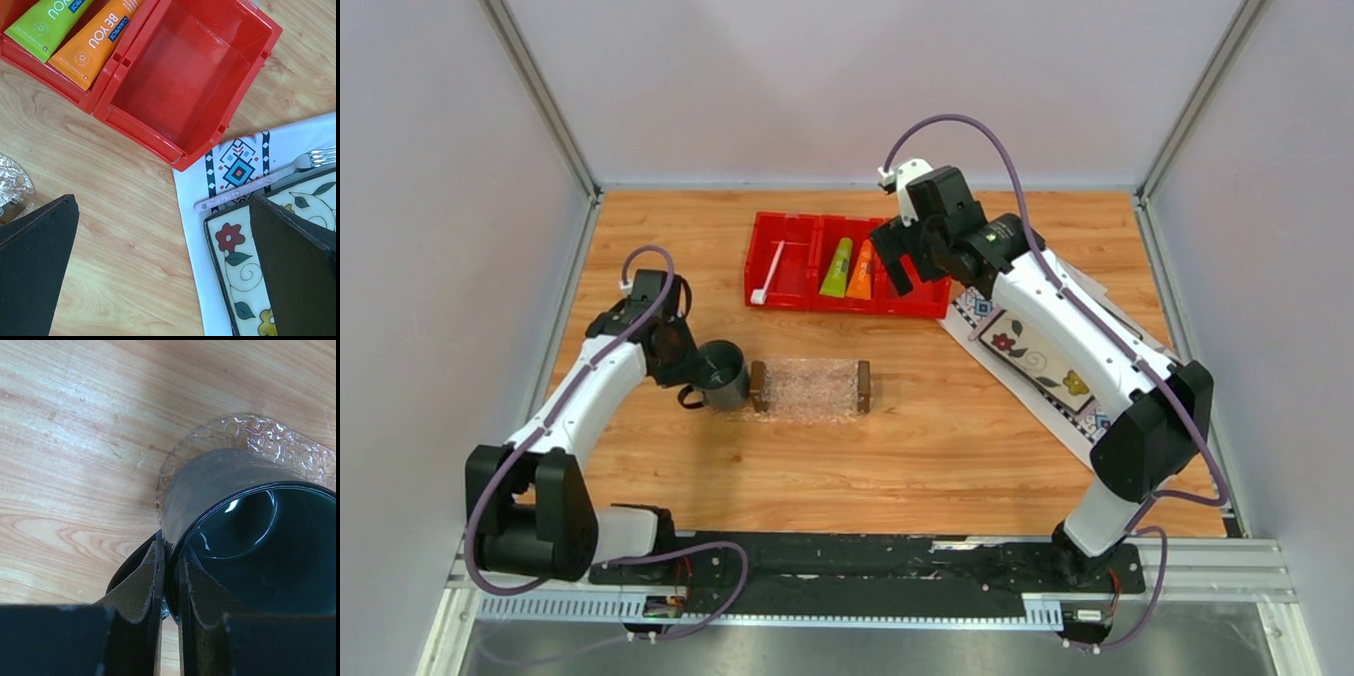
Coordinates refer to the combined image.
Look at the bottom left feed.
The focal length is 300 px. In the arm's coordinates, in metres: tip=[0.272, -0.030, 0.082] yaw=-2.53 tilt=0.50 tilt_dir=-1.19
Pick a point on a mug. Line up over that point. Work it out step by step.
Mug: at (264, 543)
Going straight down, the gripper lands at: (161, 502)
Offset right in the picture ≈ 0.071 m
Offset up in the picture ≈ -0.028 m
Picture right, in the arm's axes = (cos(yaw), sin(yaw)) = (cos(-2.53), sin(-2.53)) = (-0.819, -0.574)
Picture up, in the arm's axes = (-sin(yaw), cos(yaw)) = (0.574, -0.819)
Move = offset right × picture right + offset up × picture up = 0.071 × (-0.819, -0.574) + (-0.028) × (0.574, -0.819) = (-0.074, -0.018) m
Goal = tip + move = (0.272, -0.030) + (-0.074, -0.018) = (0.198, -0.048) m
Length of the move = √((-0.074)² + (-0.018)²) = 0.076 m
Lined up before moving (within 0.02 m)? 0.076 ≥ 0.02, so no
